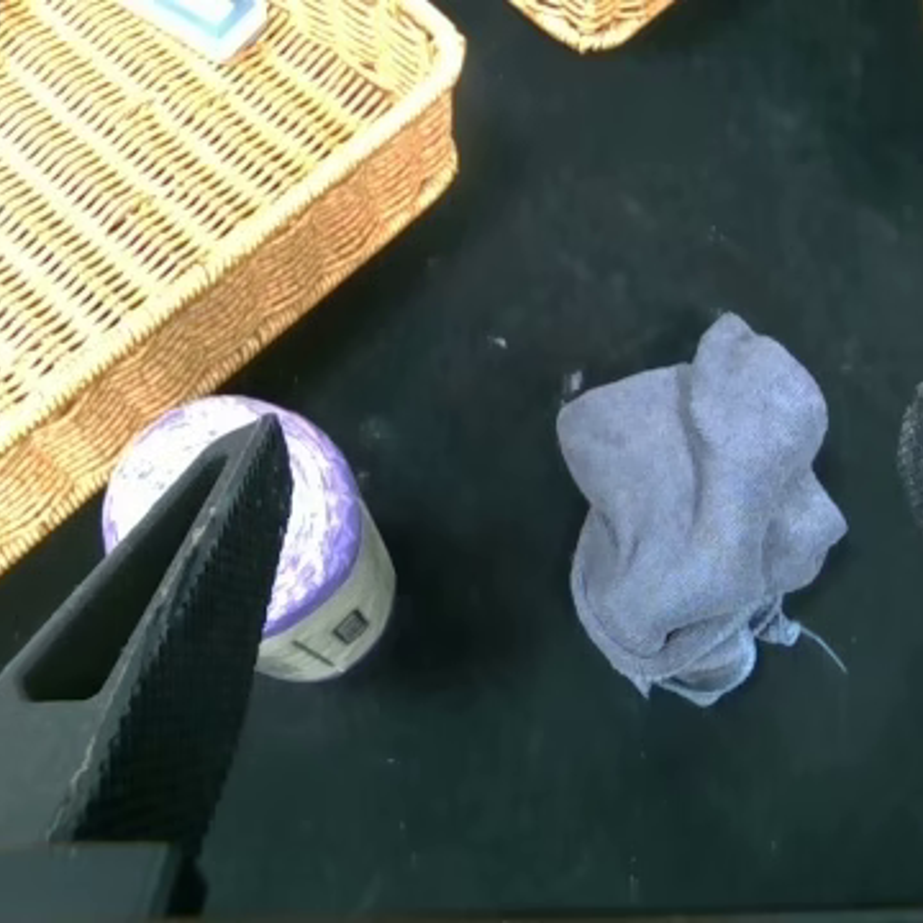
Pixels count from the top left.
width of the cloth (mm)? Roughly is fine.
89
What distance separates the cloth from the camera (mm)? Roughly is fine.
265
distance camera the roll
(in mm) Roughly is fine.
202
Could you work out the distance between the roll @ (334, 526) and the cloth @ (711, 511) (mm)? Roughly is fine.
123
